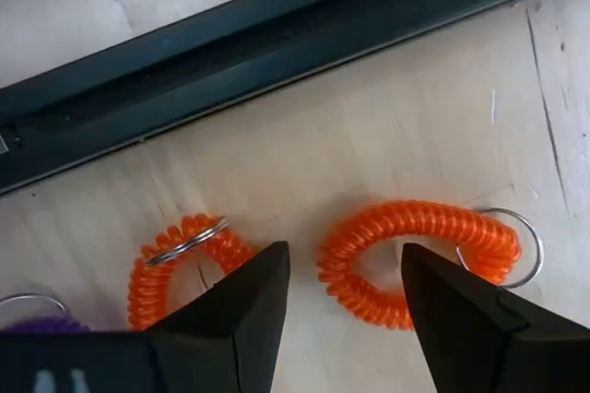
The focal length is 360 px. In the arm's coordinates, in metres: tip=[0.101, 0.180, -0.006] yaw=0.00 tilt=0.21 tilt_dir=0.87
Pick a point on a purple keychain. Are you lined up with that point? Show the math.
Purple keychain: at (61, 323)
Going straight down, the gripper lands at: (351, 261)
Error right in the picture ≈ -0.087 m
Error up in the picture ≈ -0.017 m
Picture right, in the arm's axes = (cos(yaw), sin(yaw)) = (cos(0.00), sin(0.00)) = (1.000, 0.000)
Picture up, in the arm's axes = (-sin(yaw), cos(yaw)) = (0.000, 1.000)
Move = error right · picture right + error up · picture up = -0.087 · (1.000, 0.000) + (-0.017) · (0.000, 1.000) = (-0.087, -0.017) m
Target = tip + move = (0.101, 0.180) + (-0.087, -0.017) = (0.014, 0.163) m
Length of the move = √((-0.087)² + (-0.017)²) = 0.089 m
Lined up (within 0.02 m)? 0.089 ≥ 0.02, so no
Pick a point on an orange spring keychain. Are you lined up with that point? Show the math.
Orange spring keychain: at (486, 240)
Going straight down, the gripper lands at: (351, 261)
Error right in the picture ≈ 0.040 m
Error up in the picture ≈ 0.007 m
Picture right, in the arm's axes = (cos(yaw), sin(yaw)) = (cos(0.00), sin(0.00)) = (1.000, 0.000)
Picture up, in the arm's axes = (-sin(yaw), cos(yaw)) = (0.000, 1.000)
Move = error right · picture right + error up · picture up = 0.040 · (1.000, 0.000) + 0.007 · (0.000, 1.000) = (0.040, 0.007) m
Target = tip + move = (0.101, 0.180) + (0.040, 0.007) = (0.141, 0.187) m
Length of the move = √(0.040² + 0.007²) = 0.041 m
Lined up (within 0.02 m)? 0.041 ≥ 0.02, so no
